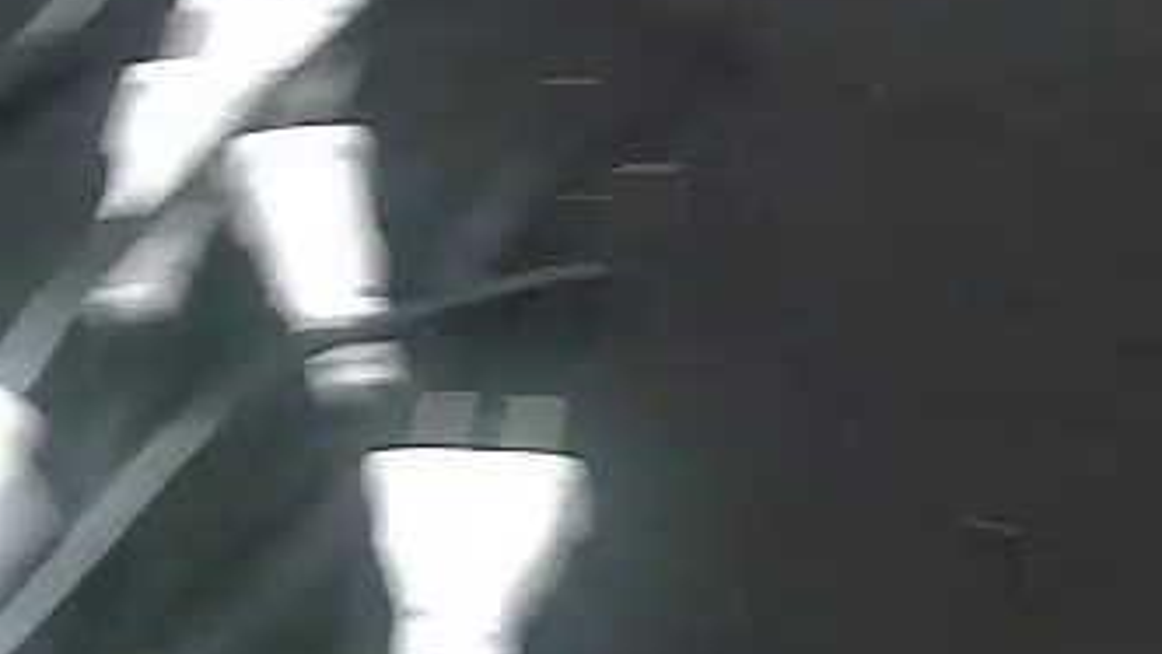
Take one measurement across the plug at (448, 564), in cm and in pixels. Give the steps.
True span ~ 2.4 cm
Edge pixels: (383, 564), (561, 564)
Span in pixels = 561 - 383 = 178 px
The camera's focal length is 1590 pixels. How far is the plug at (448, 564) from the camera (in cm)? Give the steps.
Distance = focal length * true span / span in pixels = 1590 * 2.4 / 178 = 21.4 cm
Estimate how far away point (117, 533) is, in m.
0.21
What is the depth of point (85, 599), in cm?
21.3
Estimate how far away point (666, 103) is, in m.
0.27
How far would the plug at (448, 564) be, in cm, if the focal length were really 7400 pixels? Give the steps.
Distance = focal length * true span / span in pixels = 7400 * 2.4 / 178 = 99.8 cm
